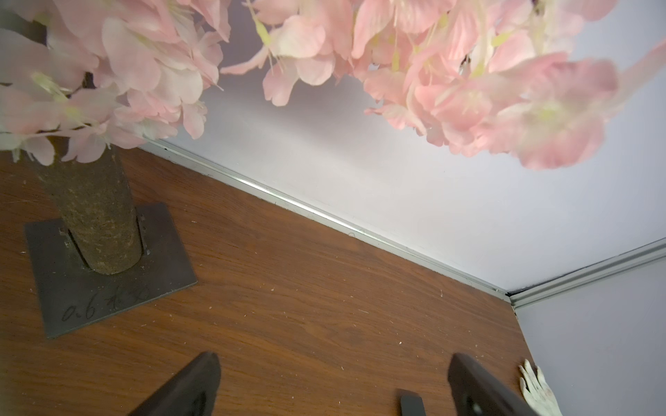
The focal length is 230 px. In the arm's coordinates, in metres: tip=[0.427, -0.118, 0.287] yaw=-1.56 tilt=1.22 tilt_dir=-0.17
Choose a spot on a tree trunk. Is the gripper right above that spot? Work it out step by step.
Tree trunk: at (86, 188)
Spot straight below the gripper: (231, 404)
Error right in the picture ~ -0.164 m
Error up in the picture ~ 0.112 m
Picture right, in the arm's axes = (cos(yaw), sin(yaw)) = (cos(-1.56), sin(-1.56)) = (0.011, -1.000)
Picture up, in the arm's axes = (-sin(yaw), cos(yaw)) = (1.000, 0.011)
Move = error right * picture right + error up * picture up = -0.164 * (0.011, -1.000) + 0.112 * (1.000, 0.011) = (0.110, 0.165) m
Target = tip + move = (0.427, -0.118) + (0.110, 0.165) = (0.537, 0.047) m
Distance to move = sqrt(0.110**2 + 0.165**2) = 0.198 m
Lined up (within 0.02 m)? 0.198 >= 0.02, so no
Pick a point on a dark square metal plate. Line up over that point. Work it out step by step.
Dark square metal plate: at (82, 296)
Spot straight below the gripper: (231, 404)
Error right in the picture ~ -0.189 m
Error up in the picture ~ 0.087 m
Picture right, in the arm's axes = (cos(yaw), sin(yaw)) = (cos(-1.56), sin(-1.56)) = (0.011, -1.000)
Picture up, in the arm's axes = (-sin(yaw), cos(yaw)) = (1.000, 0.011)
Move = error right * picture right + error up * picture up = -0.189 * (0.011, -1.000) + 0.087 * (1.000, 0.011) = (0.085, 0.190) m
Target = tip + move = (0.427, -0.118) + (0.085, 0.190) = (0.512, 0.072) m
Distance to move = sqrt(0.085**2 + 0.190**2) = 0.208 m
Lined up to begin with (within 0.02 m)? 0.208 >= 0.02, so no
